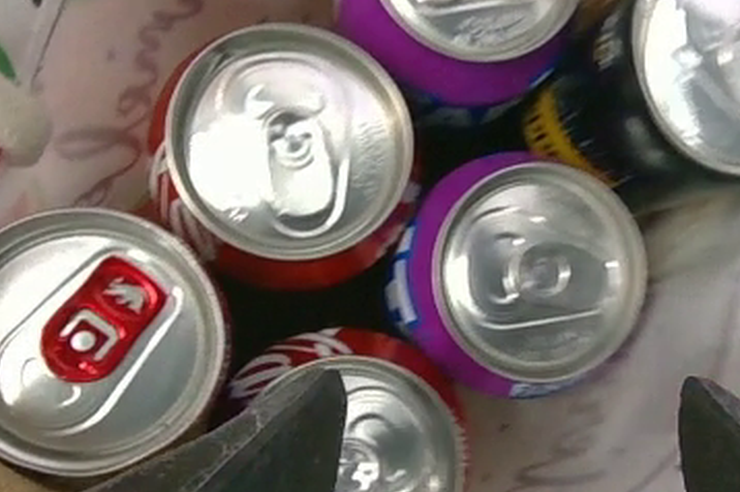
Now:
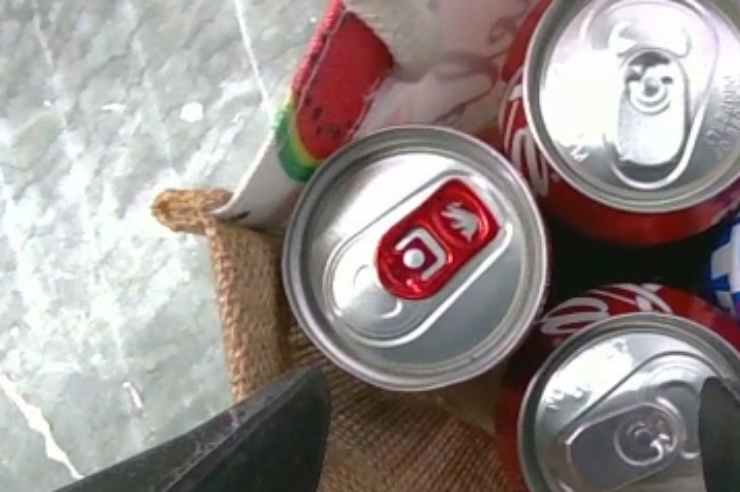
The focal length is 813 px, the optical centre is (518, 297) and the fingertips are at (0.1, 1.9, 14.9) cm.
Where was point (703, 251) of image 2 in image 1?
[376, 286]
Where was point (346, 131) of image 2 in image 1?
out of view
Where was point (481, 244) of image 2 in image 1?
[152, 314]
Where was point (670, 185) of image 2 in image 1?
[330, 229]
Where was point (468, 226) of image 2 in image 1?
[134, 299]
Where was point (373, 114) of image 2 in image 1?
out of view
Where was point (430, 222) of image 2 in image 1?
[94, 302]
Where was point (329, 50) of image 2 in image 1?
out of view
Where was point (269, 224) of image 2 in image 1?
out of view
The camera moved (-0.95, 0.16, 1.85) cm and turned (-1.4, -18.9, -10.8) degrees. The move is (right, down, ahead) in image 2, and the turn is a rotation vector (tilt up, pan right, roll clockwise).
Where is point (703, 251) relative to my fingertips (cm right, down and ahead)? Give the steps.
In image 1: (376, 286)
Lens distortion: small
Corrected for the turn = (376, 286) rotated by (1.4, 18.9, 10.8) degrees = (652, 265)
Shift in x = 652 - 703 = -51 px
Pixels from centre = 652 - 518 = 134 px
Depth = (focal length * move right - pixels from centre * move ahead) / shift = (813 * (-0.95) - 134 * 1.85) / (-51) = (-772.35 - 247.9) / (-51) = -1020.25 / (-51) = 20.0 cm
Right of the camera = (x - centre x) * depth / focal length = (703 - 518) * 20.0 / 813 = 4.6 cm
Down from the camera = (y - centre y) * depth / focal length = (251 - 297) * 20.0 / 813 = -1.1 cm
Offset = (right, down, depth) - fingertips = (4.6, -1.1, 20.0) - (0.1, 1.9, 14.9) = (4.5, -3.0, 5.1) cm
Would closing now pinch that exact spot? no
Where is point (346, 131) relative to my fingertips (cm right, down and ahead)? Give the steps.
In image 1: out of view, so can't triangulate
Depth ≈ 16.1 cm
Right of the camera = (x - centre x) * depth / focal length = (346 - 518) * 16.1 / 813 = -3.4 cm
Down from the camera = (y - centre y) * depth / focal length = (131 - 297) * 16.1 / 813 = -3.3 cm
Offset = (right, down, depth) - fingertips = (-3.4, -3.3, 16.1) - (0.1, 1.9, 14.9) = (-3.5, -5.2, 1.2) cm
Would closing now pinch that exact spot? no
